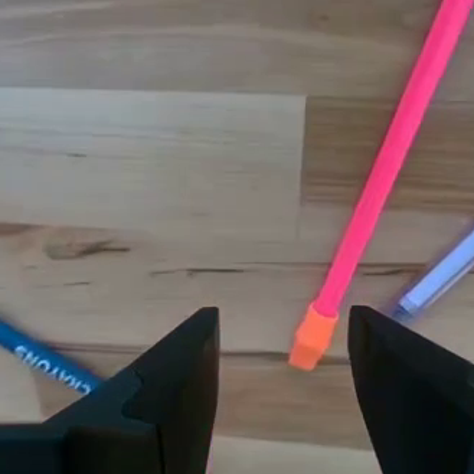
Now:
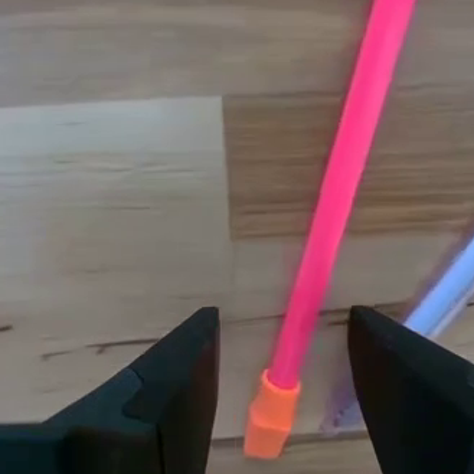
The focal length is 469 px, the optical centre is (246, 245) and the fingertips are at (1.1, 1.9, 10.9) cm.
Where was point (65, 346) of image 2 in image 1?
[170, 267]
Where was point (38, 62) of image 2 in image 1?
[178, 61]
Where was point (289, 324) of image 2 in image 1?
[334, 271]
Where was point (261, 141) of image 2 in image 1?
[331, 132]
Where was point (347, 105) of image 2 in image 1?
[399, 112]
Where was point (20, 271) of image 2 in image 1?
[144, 209]
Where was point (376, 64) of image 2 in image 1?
[421, 85]
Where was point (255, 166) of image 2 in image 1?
[325, 150]
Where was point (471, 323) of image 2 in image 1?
[473, 287]
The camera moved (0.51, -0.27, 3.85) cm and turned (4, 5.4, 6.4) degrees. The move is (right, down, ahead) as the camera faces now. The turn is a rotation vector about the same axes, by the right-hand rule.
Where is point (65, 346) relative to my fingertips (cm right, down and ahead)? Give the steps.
Match in image 1: (170, 267)
Lens distortion: small
With the camera's turn undone = (170, 267) rotated by (-4, -5.4, -6.4) degrees = (128, 312)
Shift in x = 128 - 65 = 63 px
Pixels from centre = 128 - 246 = -118 px
Depth = (focal length * move right - pixels from centre * move ahead) / shift = (469 * 0.51 - (-118) * 3.85) / 63 = (239.19 - (-454.3)) / 63 = 693.49 / 63 = 11.0 cm
Right of the camera = (x - centre x) * depth / focal length = (65 - 246) * 11.0 / 469 = -4.2 cm
Down from the camera = (y - centre y) * depth / focal length = (346 - 245) * 11.0 / 469 = 2.4 cm
From the fingertips = (right, down, depth) - fingertips = (-4.2, 2.4, 11.0) - (1.1, 1.9, 10.9) = (-5.3, 0.5, 0.1) cm
Would closing now pinch that exact spot? no
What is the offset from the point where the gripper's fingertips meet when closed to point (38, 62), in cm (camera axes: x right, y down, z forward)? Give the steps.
Match in image 1: (178, 61)
Lens distortion: small
With the camera's turn undone = (178, 61) rotated by (-4, -5.4, -6.4) degrees = (116, 106)
Shift in x = 116 - 38 = 78 px
Pixels from centre = 116 - 246 = -130 px
Depth = (focal length * move right - pixels from centre * move ahead) / shift = (469 * 0.51 - (-130) * 3.85) / 78 = (239.19 - (-500.5)) / 78 = 739.69 / 78 = 9.5 cm
Right of the camera = (x - centre x) * depth / focal length = (38 - 246) * 9.5 / 469 = -4.2 cm
Down from the camera = (y - centre y) * depth / focal length = (62 - 245) * 9.5 / 469 = -3.7 cm
From the fingertips = (right, down, depth) - fingertips = (-4.2, -3.7, 9.5) - (1.1, 1.9, 10.9) = (-5.3, -5.6, -1.4) cm
Would closing now pinch that exact spot? no
